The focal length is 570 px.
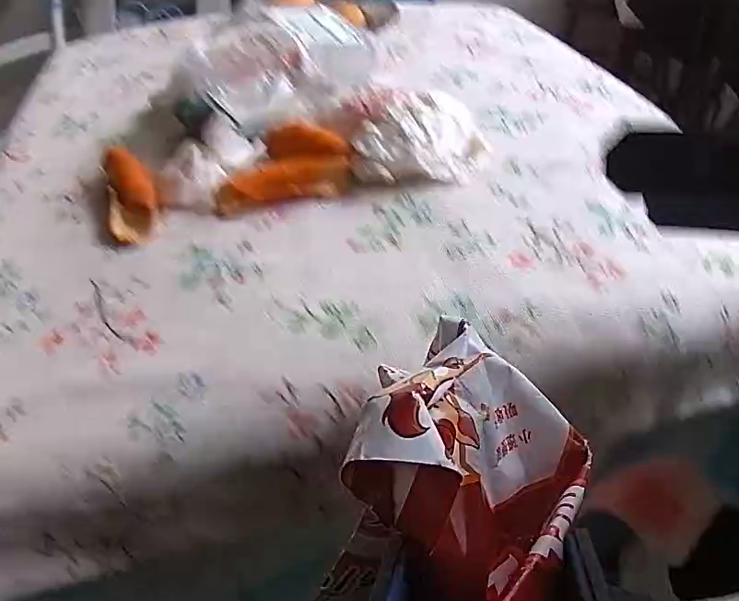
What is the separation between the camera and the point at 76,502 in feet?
0.532

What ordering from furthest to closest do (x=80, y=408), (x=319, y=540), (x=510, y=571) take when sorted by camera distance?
(x=319, y=540) → (x=80, y=408) → (x=510, y=571)

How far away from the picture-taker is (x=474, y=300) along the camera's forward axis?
8.78 inches

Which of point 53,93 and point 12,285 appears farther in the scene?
point 53,93

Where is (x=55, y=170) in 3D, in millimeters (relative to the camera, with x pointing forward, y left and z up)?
(298, 190, 84)

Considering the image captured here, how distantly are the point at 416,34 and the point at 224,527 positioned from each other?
18.00 inches

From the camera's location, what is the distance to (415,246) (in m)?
0.250

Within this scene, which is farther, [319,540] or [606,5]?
[606,5]

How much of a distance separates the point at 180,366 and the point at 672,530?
403 millimetres

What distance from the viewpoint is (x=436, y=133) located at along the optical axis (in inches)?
11.18

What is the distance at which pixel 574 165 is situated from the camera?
321 millimetres

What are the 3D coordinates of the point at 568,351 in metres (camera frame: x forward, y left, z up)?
(0.208, -0.076, -0.019)

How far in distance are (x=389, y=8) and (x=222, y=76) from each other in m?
0.280

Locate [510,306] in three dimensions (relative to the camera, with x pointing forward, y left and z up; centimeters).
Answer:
(22.1, -5.5, -0.2)

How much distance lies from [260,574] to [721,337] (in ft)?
0.801

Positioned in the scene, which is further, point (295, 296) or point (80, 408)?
point (295, 296)

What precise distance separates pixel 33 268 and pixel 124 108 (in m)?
0.173

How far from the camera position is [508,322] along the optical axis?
214 mm

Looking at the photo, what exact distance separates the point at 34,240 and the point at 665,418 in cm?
32.9

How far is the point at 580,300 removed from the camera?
0.226 metres

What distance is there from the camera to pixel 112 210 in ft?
0.819

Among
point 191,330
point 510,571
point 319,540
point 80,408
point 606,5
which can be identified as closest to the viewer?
point 510,571

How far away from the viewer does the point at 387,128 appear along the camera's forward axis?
279 millimetres
